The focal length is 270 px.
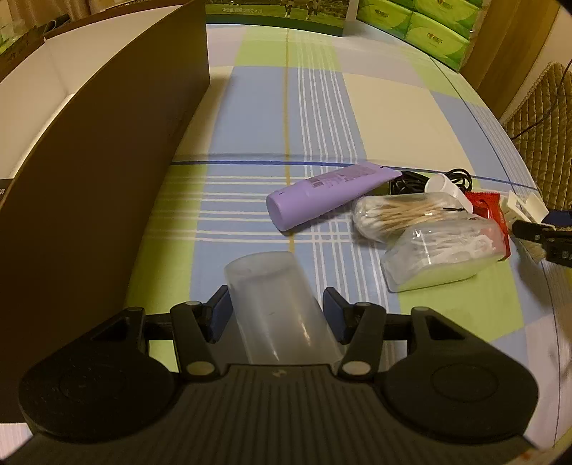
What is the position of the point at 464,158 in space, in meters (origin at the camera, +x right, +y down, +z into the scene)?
(0.224, -0.082, 0.259)

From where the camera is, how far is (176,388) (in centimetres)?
5.2

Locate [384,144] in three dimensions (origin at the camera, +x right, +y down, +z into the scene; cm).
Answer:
(10.7, -8.4, 25.1)

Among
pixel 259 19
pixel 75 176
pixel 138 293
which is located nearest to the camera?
pixel 75 176

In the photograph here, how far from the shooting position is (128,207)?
0.154m

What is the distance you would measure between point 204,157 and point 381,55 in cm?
36.4

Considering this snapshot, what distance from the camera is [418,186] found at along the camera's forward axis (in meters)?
0.204

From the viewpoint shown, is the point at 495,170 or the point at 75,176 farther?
the point at 495,170

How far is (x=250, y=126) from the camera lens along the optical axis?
0.246 metres

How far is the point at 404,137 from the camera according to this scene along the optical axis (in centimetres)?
26.1

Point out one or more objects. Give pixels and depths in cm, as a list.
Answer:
- translucent plastic cup [275,304]: 12.5 cm
- brown cardboard box [107,172]: 12.3 cm
- plaid-covered table [375,107]: 28.1 cm

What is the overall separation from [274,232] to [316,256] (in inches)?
1.40

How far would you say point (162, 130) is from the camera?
7.29 inches

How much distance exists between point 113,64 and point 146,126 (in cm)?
6.0

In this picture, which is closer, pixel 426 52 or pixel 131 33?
pixel 131 33

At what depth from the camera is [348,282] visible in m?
0.179

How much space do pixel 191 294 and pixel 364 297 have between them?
4.64 inches

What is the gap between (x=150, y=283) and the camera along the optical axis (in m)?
0.167
